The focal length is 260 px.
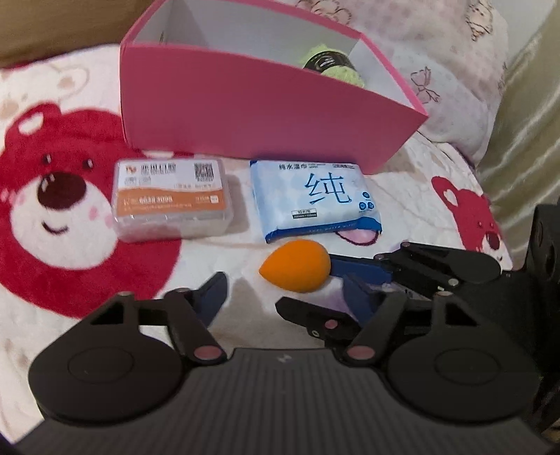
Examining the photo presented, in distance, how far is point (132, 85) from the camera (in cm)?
14.9

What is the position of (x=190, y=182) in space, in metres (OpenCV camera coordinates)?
(-0.068, -0.024, 0.181)

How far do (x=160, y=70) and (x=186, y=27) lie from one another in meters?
0.202

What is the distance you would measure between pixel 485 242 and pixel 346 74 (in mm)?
329

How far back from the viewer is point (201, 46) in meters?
0.300

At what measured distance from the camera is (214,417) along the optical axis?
3.9cm

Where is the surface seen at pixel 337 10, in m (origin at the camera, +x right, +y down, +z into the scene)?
(0.083, -0.318, 0.306)

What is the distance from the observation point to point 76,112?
197 millimetres

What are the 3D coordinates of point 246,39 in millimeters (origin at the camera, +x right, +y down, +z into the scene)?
(-51, -249, 304)

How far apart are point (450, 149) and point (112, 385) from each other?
1.842ft

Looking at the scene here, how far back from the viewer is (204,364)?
0.054m

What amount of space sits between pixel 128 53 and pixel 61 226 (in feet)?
0.445

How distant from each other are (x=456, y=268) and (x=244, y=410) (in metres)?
0.167

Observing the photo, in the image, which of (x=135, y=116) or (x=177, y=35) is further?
(x=177, y=35)

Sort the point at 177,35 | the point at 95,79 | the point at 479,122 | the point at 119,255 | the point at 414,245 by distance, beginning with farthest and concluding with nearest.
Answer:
the point at 479,122, the point at 177,35, the point at 95,79, the point at 414,245, the point at 119,255

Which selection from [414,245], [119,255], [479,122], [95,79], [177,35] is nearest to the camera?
[119,255]

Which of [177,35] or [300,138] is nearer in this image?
[300,138]

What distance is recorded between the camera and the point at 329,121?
21.8 cm

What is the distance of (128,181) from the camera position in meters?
0.161

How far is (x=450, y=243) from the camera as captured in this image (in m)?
0.290

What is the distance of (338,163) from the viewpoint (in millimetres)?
262

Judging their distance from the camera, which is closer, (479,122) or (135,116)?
(135,116)

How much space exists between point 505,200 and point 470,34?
56.0 cm
